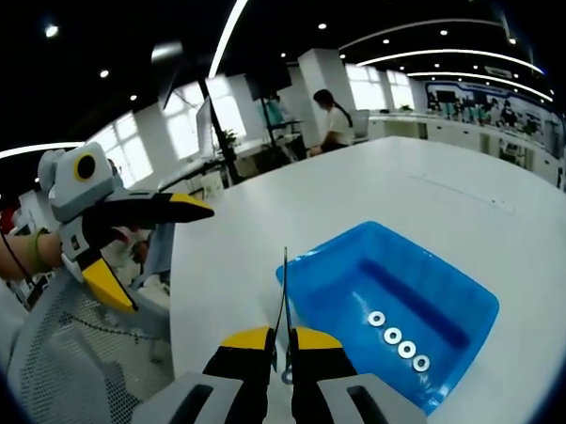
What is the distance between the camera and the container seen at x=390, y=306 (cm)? Somewhere near 16 cm.
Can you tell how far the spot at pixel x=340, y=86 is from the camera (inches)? 131 in or so.
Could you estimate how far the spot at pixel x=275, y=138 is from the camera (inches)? Around 85 in.
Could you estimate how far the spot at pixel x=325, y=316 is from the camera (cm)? About 17 cm.
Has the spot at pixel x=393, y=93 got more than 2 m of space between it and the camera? yes
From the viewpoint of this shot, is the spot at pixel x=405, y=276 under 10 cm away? no
